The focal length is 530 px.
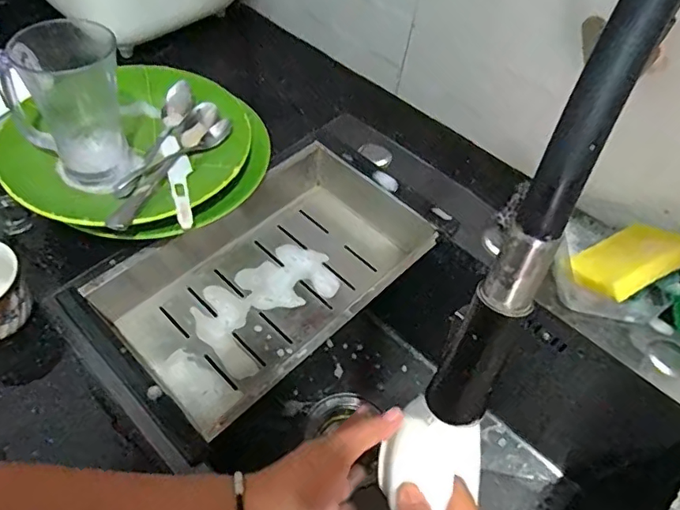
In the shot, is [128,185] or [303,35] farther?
[303,35]

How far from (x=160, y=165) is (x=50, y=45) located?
13.8 centimetres

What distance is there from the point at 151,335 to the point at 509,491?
43.8 cm

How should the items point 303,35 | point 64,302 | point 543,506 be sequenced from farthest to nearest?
point 303,35 > point 543,506 > point 64,302

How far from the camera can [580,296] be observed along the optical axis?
53.1cm

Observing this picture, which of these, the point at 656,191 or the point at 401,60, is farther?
the point at 401,60

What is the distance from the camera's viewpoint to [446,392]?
1.055ft

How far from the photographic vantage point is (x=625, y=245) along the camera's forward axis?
1.787 feet

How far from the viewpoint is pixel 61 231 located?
528mm

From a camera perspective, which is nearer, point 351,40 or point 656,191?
point 656,191

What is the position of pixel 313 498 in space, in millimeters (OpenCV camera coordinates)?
(-18, 157, 341)

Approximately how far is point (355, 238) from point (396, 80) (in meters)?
0.226

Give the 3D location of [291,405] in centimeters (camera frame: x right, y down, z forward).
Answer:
(-6.1, 18.8, 65.9)

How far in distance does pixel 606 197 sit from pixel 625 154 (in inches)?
2.02

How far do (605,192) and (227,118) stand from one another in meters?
0.407

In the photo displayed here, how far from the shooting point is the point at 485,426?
26.49 inches

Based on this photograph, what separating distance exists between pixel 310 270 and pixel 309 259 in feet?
0.052

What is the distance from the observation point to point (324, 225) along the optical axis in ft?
2.091

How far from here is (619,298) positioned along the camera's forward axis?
0.497 m

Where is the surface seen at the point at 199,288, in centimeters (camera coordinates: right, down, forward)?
(-15.2, 3.6, 56.0)

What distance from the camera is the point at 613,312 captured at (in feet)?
1.724

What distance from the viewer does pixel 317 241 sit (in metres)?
0.619

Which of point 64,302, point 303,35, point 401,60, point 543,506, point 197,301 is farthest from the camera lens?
point 303,35
